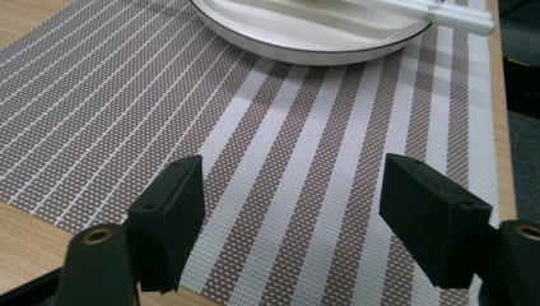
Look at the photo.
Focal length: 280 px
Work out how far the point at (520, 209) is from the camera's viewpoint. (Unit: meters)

Approximately 0.834 meters.

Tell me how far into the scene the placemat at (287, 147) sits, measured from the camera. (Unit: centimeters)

I'd say 14.9 centimeters.

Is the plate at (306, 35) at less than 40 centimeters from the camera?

Yes

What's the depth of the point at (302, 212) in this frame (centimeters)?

I'd estimate 13.0 centimeters.

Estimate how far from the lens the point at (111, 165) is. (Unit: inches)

Maybe 5.4 inches.

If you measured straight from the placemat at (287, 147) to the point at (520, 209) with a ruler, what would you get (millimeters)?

It comes to 1033 millimeters.

